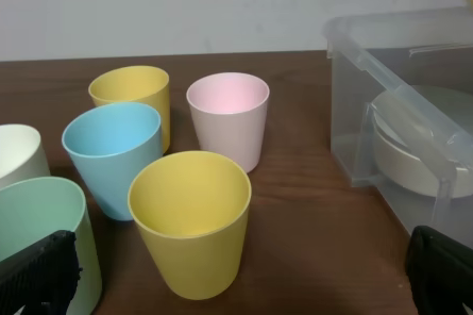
If you push the green cup at (37, 208) sideways from its right side, as seen from the camera, does it move toward the gripper or away from the gripper?
away from the gripper
In a selfie-style mirrored version of this photo, is the container at (397, 50) on the left side?
yes
After rotating the image 180 degrees, does the yellow cup at (191, 188) appear to the left of the green cup at (37, 208)?
yes
With columns numbered from the left edge, is the column shift that would bring the container at (397, 50) to the centre negative or positive?
negative
